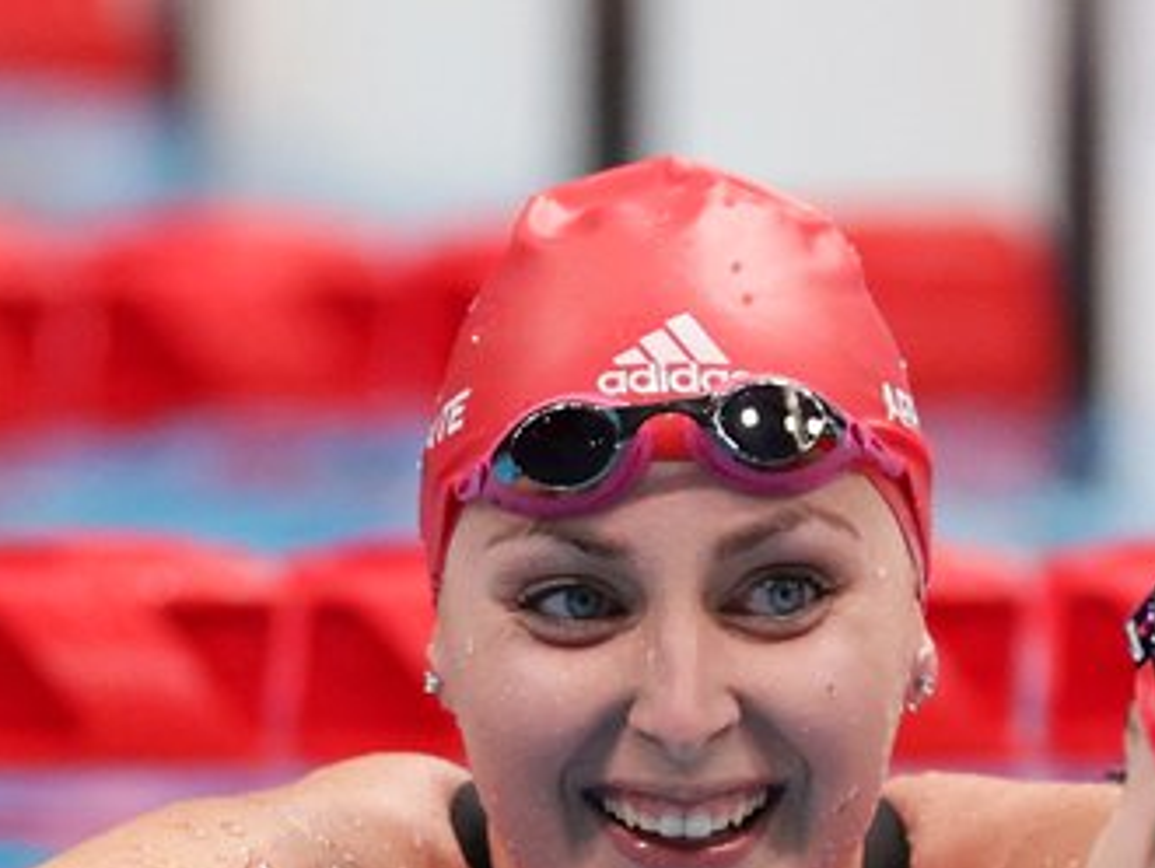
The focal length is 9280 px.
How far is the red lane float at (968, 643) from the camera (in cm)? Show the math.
Endpoints: (986, 550), (957, 767)
Real size ≈ 31.6 cm
Apparent size = sqrt((986 - 957)^2 + (767 - 550)^2) = 219 px
Depth = focal length * real size / apparent size = 9280 * 31.6 / 219 = 1339.0 cm
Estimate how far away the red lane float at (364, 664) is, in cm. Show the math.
Endpoints: (371, 541), (371, 753)
Real size ≈ 30.3 cm
Apparent size = 753 - 541 = 212 px
Depth = focal length * real size / apparent size = 9280 * 30.3 / 212 = 1326.3 cm
